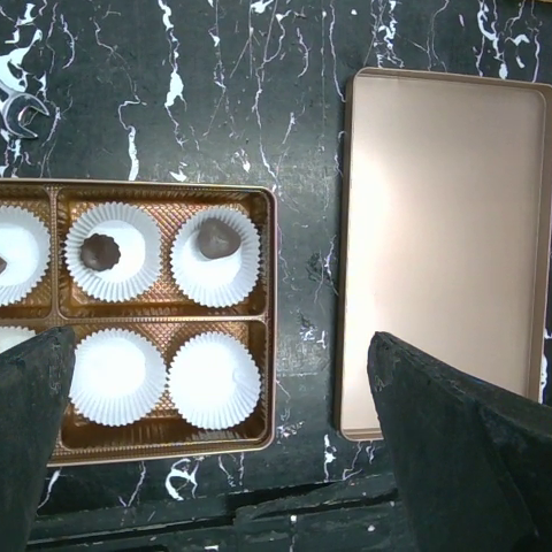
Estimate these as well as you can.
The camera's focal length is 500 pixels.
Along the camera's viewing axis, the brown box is 0.378 m out.
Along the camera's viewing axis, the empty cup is 0.392 m out.
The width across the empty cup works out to 0.070 m.
